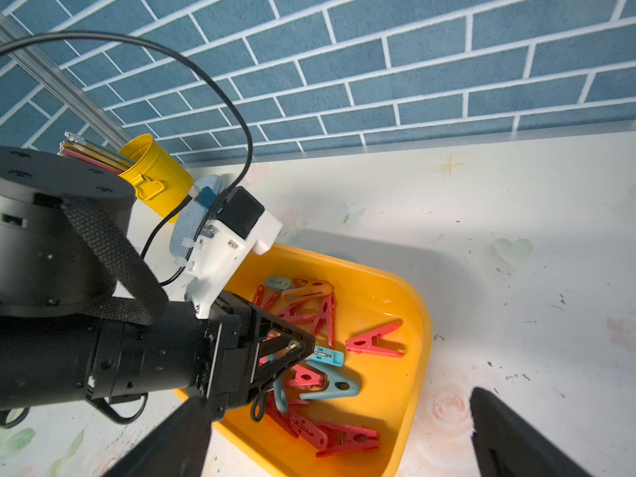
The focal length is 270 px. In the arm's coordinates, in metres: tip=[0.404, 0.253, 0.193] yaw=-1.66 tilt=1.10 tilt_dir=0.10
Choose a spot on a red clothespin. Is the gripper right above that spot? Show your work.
Red clothespin: at (361, 343)
Spot straight below the gripper: (405, 434)
Gap right in the image: about -0.034 m
Gap up in the image: about 0.074 m
Image right, in the arm's axes = (cos(yaw), sin(yaw)) = (cos(-1.66), sin(-1.66)) = (-0.089, -0.996)
Image up, in the arm's axes = (-sin(yaw), cos(yaw)) = (0.996, -0.089)
Move = gap right * image right + gap up * image up = -0.034 * (-0.089, -0.996) + 0.074 * (0.996, -0.089) = (0.077, 0.027) m
Goal = tip + move = (0.404, 0.253) + (0.077, 0.027) = (0.481, 0.280) m
Length of the move = sqrt(0.077^2 + 0.027^2) = 0.082 m
Lined up (within 0.02 m)? 0.082 >= 0.02, so no
